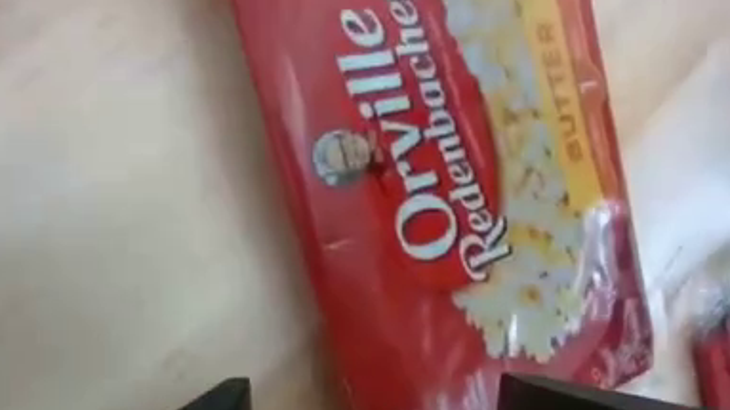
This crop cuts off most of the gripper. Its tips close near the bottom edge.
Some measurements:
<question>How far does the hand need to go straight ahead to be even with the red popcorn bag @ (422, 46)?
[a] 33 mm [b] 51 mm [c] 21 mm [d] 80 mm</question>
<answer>[b]</answer>
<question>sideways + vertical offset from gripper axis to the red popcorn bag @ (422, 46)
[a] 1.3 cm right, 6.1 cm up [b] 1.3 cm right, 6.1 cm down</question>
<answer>[a]</answer>
